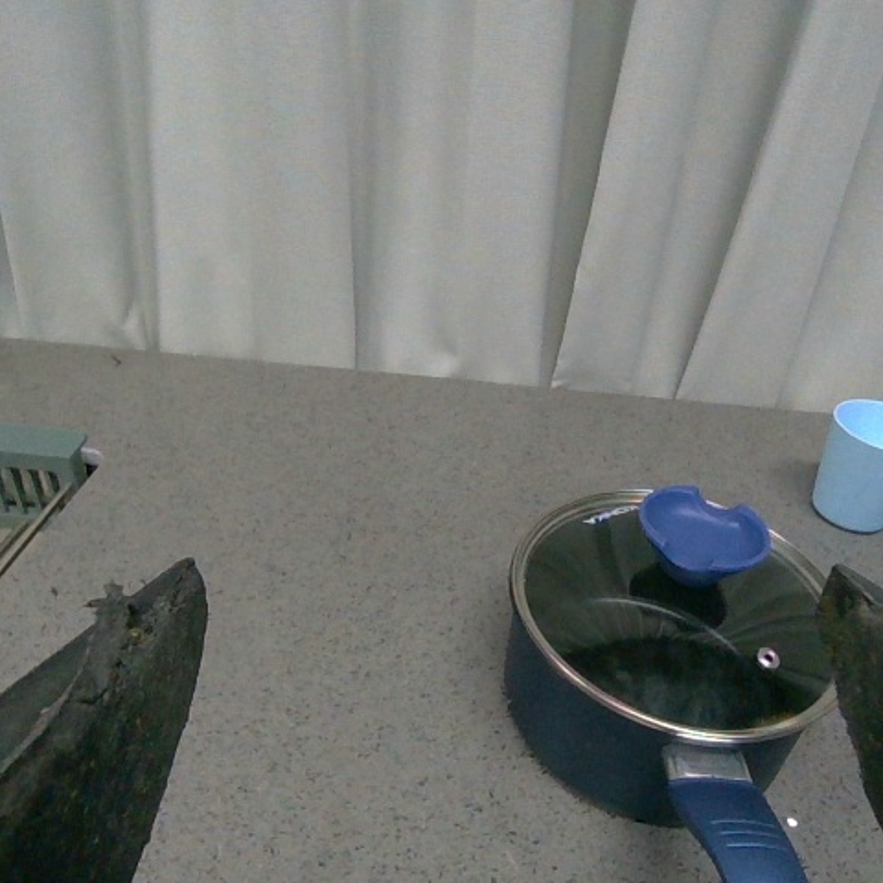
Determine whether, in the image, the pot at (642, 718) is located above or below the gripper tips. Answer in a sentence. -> In the image, the pot at (642, 718) is below the gripper tips.
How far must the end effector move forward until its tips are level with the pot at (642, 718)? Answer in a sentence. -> Along the tool axis, the pot at (642, 718) sits beyond the tool tip by 0.137 m.
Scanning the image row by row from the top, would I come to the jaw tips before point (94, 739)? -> Yes.
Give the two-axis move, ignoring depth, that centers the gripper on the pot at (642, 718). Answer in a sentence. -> To center the pot at (642, 718) on the tool axis, the gripper moves 0.078 m right and 0.190 m down.
